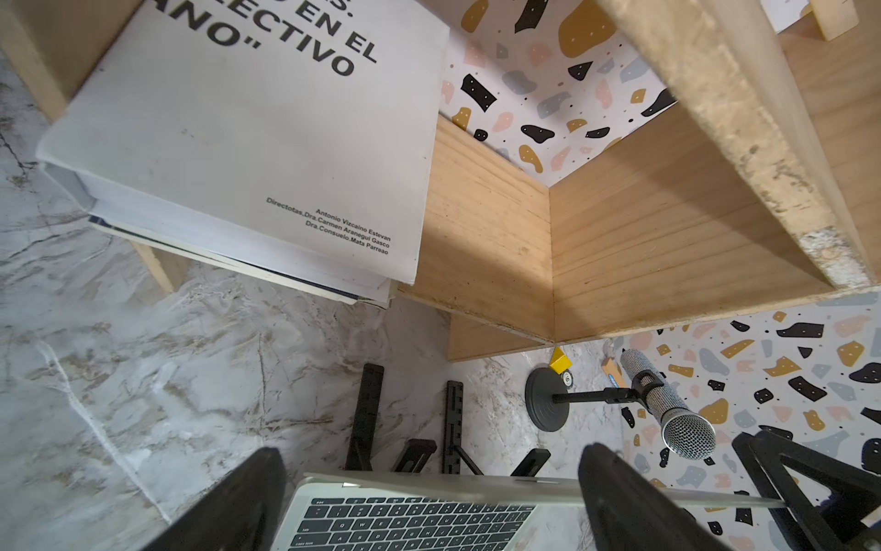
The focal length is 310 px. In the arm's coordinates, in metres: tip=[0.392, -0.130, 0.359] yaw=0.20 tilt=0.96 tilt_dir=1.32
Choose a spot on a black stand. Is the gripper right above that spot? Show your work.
Black stand: at (365, 414)
Where the gripper would land: (281, 426)
Gap right in the image ≈ 0.100 m
Gap up in the image ≈ 0.011 m
Image right, in the arm's axes = (cos(yaw), sin(yaw)) = (cos(0.20), sin(0.20)) = (0.980, 0.199)
Image up, in the arm's axes = (-sin(yaw), cos(yaw)) = (-0.199, 0.980)
Move = gap right × image right + gap up × image up = 0.100 × (0.980, 0.199) + 0.011 × (-0.199, 0.980) = (0.096, 0.031) m
Goal = tip + move = (0.392, -0.130) + (0.096, 0.031) = (0.488, -0.099) m
Distance to move = √(0.096² + 0.031²) = 0.101 m
Lined up (within 0.02 m)? 0.101 ≥ 0.02, so no
